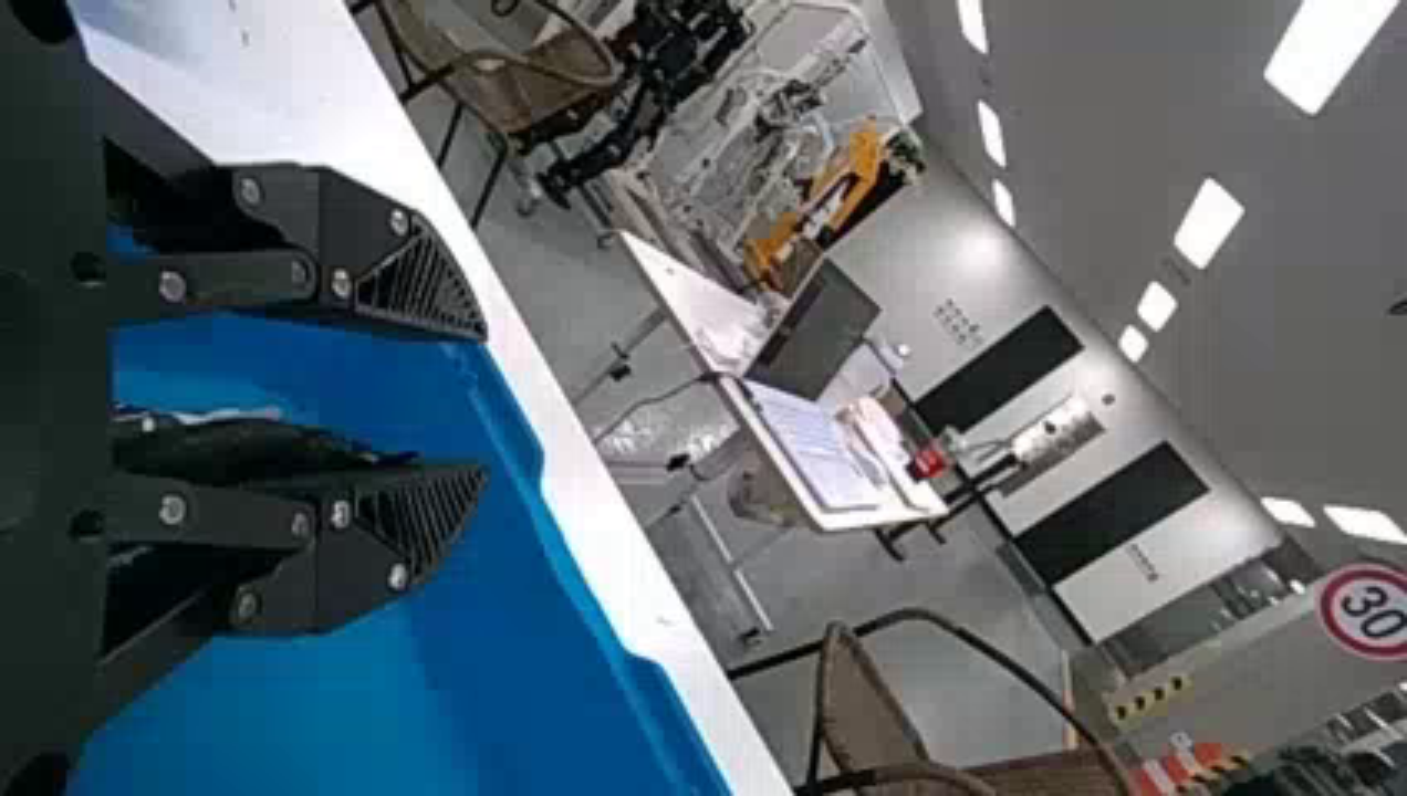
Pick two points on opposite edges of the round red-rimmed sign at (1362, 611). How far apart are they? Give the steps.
True span ≈ 43.8 cm
Edges: (1362, 565), (1362, 655)
Span in pixels = 655 − 565 = 90 px
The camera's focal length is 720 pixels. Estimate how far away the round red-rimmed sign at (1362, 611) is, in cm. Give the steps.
Distance = focal length × true span / span in pixels = 720 × 43.8 / 90 = 350.4 cm
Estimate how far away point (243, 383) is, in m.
0.283
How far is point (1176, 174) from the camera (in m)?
4.333
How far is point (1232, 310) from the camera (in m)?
4.945
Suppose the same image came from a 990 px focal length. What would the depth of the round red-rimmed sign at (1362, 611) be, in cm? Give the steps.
Distance = focal length × true span / span in pixels = 990 × 43.8 / 90 = 481.8 cm
